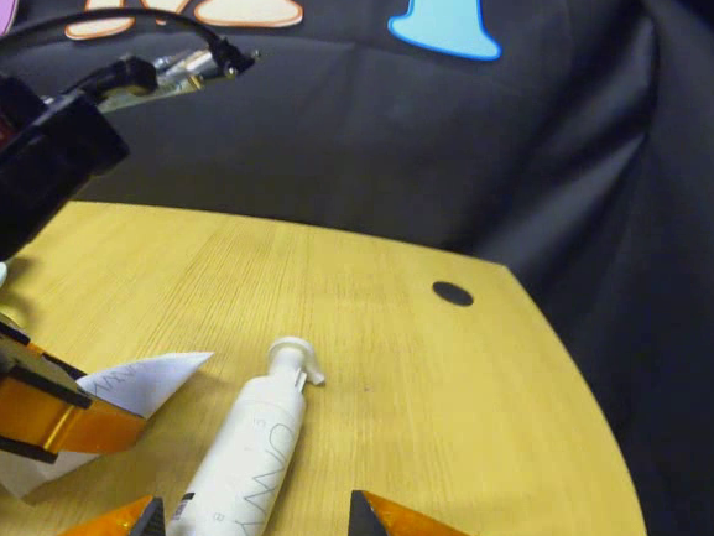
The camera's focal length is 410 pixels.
Input: Can you tell me whether the black cloth wall near column 329, row 125 or the pump bottle near column 249, row 459 is closer to the camera?
Output: the pump bottle
Input: Need depth of the spot at column 276, row 248 from the camera. Give it in millimeters.
Output: about 554 mm
Input: How far is the spot at column 259, row 386 from me, looking through this camera? Give it in millimeters.
Output: about 232 mm
Input: i need the depth for the spot at column 562, row 389
Give it in millimeters.
Output: about 375 mm
Input: Could you estimate how far the spot at column 224, row 269 is from the camera? Give it in millimeters.
Output: about 462 mm
Input: depth from camera for the spot at column 359, row 422
Give it in millimeters.
Output: about 273 mm
Input: Estimate the distance from the camera to the spot at column 283, row 88. Give it in millimeters.
Output: about 566 mm
Input: Report the depth value at the spot at column 495, row 326. Give it in millimeters.
Output: about 478 mm
